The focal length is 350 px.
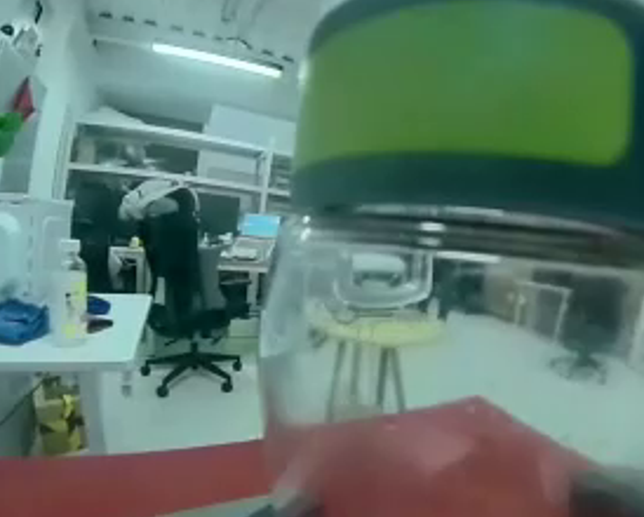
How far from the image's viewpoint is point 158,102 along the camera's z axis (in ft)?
15.342

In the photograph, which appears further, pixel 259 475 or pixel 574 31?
pixel 259 475

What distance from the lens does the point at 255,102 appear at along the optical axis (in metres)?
4.594

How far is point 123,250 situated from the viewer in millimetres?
2878

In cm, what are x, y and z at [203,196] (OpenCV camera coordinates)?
(-105.6, -55.4, 329.3)

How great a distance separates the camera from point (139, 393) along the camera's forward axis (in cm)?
204.0

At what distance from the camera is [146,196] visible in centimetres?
189.5

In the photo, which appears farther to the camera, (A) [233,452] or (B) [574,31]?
(A) [233,452]

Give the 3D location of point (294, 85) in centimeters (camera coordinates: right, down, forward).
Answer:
(-38.1, -199.0, 414.2)

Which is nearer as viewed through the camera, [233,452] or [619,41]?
[619,41]

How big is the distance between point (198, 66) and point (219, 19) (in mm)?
801

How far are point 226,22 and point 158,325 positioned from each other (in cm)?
277.3

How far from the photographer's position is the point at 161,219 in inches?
81.01

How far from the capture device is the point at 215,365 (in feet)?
7.452

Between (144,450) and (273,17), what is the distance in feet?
11.107

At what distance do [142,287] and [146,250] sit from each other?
0.970 meters

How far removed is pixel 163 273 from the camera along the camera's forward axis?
6.908 feet

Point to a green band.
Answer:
[475,97]
